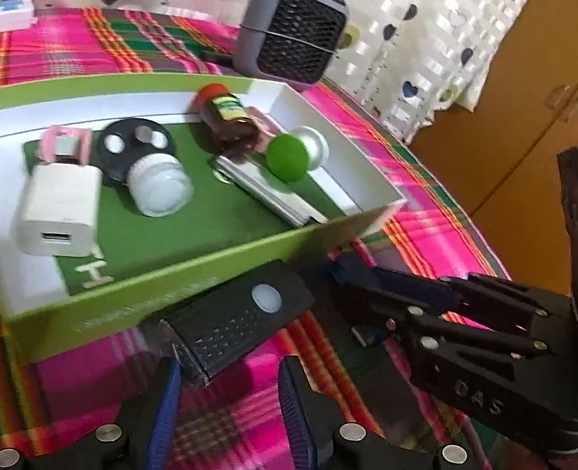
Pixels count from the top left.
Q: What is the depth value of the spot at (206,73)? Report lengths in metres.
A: About 0.309 m.
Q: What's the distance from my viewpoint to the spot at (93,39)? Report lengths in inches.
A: 11.2 in from the camera.
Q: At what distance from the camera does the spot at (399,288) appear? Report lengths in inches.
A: About 7.4 in.
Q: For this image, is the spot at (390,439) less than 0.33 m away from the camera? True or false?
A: True.
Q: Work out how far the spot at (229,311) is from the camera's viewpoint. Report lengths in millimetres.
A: It's roughly 121 mm from the lens.
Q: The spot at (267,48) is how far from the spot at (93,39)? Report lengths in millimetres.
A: About 186 mm apart.
